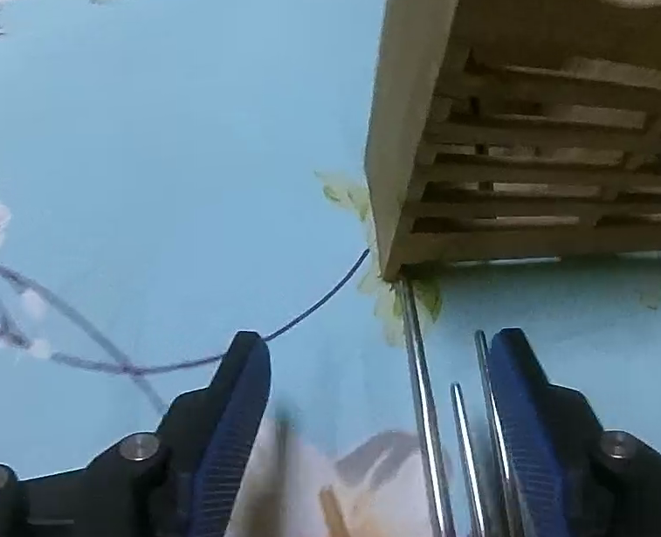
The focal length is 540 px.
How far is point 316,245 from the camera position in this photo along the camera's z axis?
0.188 m

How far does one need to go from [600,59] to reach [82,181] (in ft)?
0.594

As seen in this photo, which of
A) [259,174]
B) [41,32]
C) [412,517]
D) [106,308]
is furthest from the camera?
[41,32]

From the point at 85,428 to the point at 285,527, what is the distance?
0.065 meters

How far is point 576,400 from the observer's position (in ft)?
0.297

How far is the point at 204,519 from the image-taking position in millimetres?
79

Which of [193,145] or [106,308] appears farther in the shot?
[193,145]

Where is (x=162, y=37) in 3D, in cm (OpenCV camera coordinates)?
(-8.6, -11.2, 24.2)

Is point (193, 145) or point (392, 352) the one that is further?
point (193, 145)

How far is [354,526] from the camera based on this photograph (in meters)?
0.140

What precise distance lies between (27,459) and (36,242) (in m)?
0.078

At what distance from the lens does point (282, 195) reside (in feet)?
0.650

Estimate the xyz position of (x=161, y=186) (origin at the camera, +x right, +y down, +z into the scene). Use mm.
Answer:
(-64, -29, 195)

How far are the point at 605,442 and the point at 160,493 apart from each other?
0.072m

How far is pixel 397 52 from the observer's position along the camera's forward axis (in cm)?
13.8

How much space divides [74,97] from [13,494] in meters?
0.193

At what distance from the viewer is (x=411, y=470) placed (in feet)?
0.492

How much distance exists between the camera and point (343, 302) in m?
0.177

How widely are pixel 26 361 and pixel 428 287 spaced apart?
137mm

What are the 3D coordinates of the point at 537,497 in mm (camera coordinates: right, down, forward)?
(35, 41, 84)

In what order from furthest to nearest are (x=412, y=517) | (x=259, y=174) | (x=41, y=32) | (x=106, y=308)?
(x=41, y=32), (x=259, y=174), (x=106, y=308), (x=412, y=517)

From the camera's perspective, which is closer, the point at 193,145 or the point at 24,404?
the point at 24,404

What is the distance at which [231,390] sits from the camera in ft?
0.342
